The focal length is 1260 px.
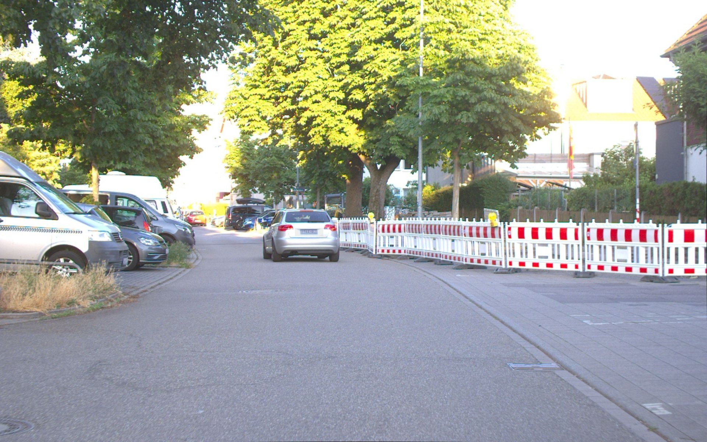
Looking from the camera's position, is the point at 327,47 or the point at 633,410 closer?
the point at 633,410

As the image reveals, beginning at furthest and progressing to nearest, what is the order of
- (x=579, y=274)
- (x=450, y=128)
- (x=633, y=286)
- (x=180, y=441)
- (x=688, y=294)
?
(x=450, y=128), (x=579, y=274), (x=633, y=286), (x=688, y=294), (x=180, y=441)

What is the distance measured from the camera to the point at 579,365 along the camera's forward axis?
40.0 feet

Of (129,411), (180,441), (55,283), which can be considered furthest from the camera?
(55,283)

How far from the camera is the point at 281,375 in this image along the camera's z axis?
11.0m

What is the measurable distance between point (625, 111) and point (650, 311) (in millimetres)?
52709

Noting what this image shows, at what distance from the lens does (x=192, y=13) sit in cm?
2140

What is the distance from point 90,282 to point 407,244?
1879cm

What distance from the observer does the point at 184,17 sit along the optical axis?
21.3 metres

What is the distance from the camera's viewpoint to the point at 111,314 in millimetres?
17923

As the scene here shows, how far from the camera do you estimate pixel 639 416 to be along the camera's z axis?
932 cm

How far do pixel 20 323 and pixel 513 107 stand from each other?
21.4 meters

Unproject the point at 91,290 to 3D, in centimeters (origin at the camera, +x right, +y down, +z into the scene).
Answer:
(-382, 108, 1853)

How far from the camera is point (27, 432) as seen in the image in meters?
8.25

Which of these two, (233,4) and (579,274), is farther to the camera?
(579,274)

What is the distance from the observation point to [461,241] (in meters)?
30.9

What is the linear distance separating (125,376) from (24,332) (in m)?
5.10

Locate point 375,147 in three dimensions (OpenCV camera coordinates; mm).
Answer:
(1022, -2853, 52271)

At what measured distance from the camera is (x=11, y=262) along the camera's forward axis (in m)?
20.6

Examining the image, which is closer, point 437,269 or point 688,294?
point 688,294

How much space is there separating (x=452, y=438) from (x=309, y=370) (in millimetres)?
3429

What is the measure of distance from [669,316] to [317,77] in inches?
1409

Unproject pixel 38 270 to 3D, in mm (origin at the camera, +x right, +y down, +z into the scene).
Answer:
(-5211, 891, 21056)
